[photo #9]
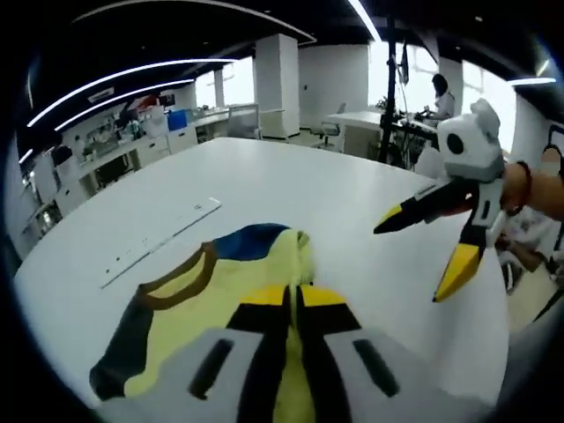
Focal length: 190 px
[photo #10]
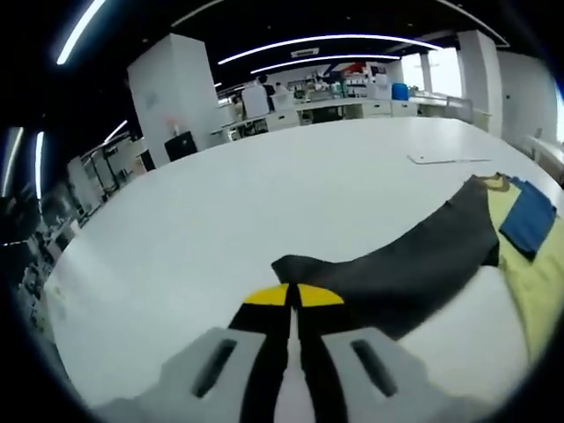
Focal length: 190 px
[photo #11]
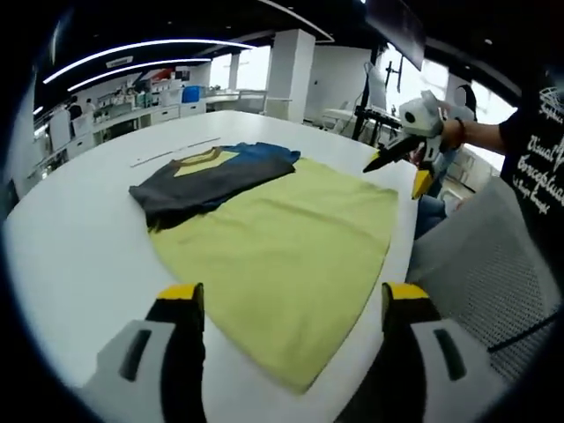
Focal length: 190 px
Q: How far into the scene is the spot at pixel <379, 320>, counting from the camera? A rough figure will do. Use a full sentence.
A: The spot at pixel <379, 320> lies at roughly 142mm from the camera.
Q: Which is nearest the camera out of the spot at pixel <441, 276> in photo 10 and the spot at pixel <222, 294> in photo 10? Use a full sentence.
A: In the depth comparison of the spot at pixel <441, 276> in photo 10 and the spot at pixel <222, 294> in photo 10, the closer one is the spot at pixel <441, 276> in photo 10.
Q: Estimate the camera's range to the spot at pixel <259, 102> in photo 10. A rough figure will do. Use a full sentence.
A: The estimated depth of the spot at pixel <259, 102> in photo 10 from the camera is 1938mm.
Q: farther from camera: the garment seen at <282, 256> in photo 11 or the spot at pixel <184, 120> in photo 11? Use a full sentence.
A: Of the pair the garment seen at <282, 256> in photo 11 and the spot at pixel <184, 120> in photo 11, the one farther out is the spot at pixel <184, 120> in photo 11.
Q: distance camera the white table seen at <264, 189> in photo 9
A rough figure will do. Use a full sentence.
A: The white table seen at <264, 189> in photo 9 lies at roughly 407mm from the camera.
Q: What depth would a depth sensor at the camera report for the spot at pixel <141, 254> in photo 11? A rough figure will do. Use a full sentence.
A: The spot at pixel <141, 254> in photo 11 has a depth from the camera of 166mm.
